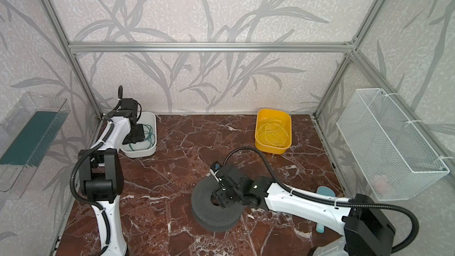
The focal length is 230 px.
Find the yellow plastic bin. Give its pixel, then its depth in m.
(273, 133), 1.134 m
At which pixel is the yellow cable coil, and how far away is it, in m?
(274, 131), 1.135 m
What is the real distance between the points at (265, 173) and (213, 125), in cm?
35.8
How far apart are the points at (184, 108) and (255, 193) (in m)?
0.765
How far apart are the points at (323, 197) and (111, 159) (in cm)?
49.8
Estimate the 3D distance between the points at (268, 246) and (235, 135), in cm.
51.8
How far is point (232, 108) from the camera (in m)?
1.262
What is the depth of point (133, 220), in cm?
87.7
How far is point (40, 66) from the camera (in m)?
0.829
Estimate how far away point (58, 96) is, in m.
0.944
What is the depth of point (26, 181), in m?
0.614
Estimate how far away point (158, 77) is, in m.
1.105
